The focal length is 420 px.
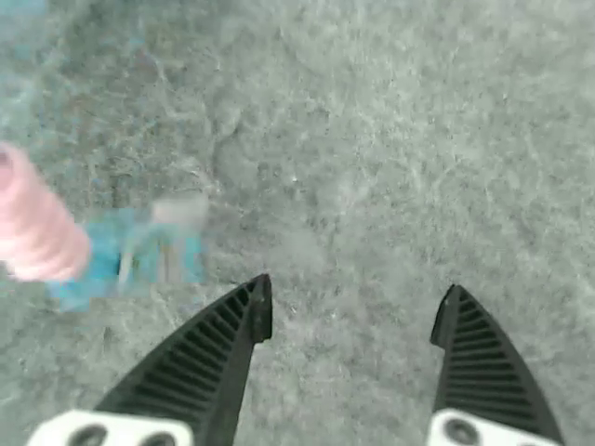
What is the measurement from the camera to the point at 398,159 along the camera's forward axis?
8.13 inches

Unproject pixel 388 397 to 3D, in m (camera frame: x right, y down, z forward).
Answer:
(0.038, 0.081, 0.195)

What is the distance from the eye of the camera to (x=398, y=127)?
0.208 meters

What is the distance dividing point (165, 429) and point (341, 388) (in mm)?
138

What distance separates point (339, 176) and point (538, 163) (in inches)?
3.91

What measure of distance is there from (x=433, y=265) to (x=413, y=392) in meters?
0.060

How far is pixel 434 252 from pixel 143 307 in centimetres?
14.0

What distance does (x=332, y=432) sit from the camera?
0.193 metres

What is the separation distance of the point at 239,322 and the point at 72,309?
12.6 centimetres

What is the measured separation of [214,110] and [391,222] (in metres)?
0.103

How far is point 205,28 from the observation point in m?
0.209

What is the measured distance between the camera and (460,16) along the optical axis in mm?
214

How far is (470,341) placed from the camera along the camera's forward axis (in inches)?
4.11

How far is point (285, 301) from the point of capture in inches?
7.79

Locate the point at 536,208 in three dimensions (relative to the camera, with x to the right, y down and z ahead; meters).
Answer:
(0.114, -0.007, 0.207)

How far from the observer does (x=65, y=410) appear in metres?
0.189

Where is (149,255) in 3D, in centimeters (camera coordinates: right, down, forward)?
(-7.4, 1.5, 19.8)

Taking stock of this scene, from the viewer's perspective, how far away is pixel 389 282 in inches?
7.90
